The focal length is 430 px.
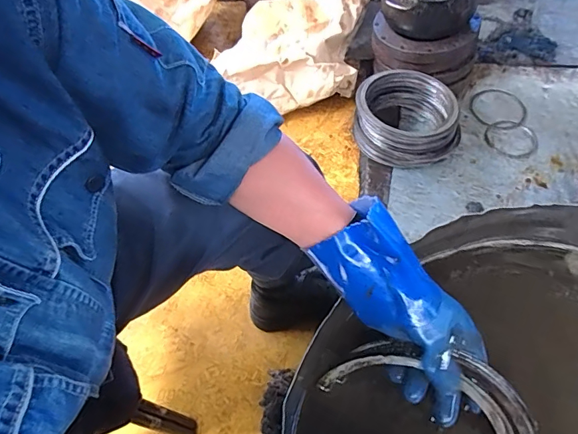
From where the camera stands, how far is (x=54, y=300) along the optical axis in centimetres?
27.3

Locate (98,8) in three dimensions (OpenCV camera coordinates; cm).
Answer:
(-12.0, -13.2, 27.0)

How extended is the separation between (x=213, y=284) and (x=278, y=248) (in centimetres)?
42.5

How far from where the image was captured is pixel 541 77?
110.8 centimetres

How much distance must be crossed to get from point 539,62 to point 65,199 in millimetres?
1254

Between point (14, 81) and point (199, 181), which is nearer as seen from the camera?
point (14, 81)

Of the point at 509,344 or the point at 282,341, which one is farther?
the point at 282,341

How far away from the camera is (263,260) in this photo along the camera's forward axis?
0.544 meters

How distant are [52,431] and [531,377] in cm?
46.9

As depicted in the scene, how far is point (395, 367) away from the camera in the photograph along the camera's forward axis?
44.5 centimetres

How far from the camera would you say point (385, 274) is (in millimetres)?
389

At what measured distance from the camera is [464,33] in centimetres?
99.5

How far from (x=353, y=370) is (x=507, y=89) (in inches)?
37.53

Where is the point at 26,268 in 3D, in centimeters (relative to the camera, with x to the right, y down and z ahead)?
(-15.6, 3.0, 25.6)

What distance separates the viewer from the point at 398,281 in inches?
15.15

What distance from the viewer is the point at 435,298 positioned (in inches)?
15.71

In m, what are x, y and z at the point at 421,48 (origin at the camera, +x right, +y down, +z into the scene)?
(0.306, -0.388, 0.988)

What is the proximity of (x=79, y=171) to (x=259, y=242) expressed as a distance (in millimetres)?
233

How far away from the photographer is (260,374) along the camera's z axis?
0.803m

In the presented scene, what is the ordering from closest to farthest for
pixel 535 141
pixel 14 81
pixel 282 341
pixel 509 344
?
pixel 14 81 < pixel 509 344 < pixel 282 341 < pixel 535 141

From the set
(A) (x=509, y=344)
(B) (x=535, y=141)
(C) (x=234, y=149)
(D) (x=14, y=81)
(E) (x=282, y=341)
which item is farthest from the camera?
(B) (x=535, y=141)

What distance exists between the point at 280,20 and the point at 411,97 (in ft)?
1.258

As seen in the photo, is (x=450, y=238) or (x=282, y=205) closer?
(x=282, y=205)
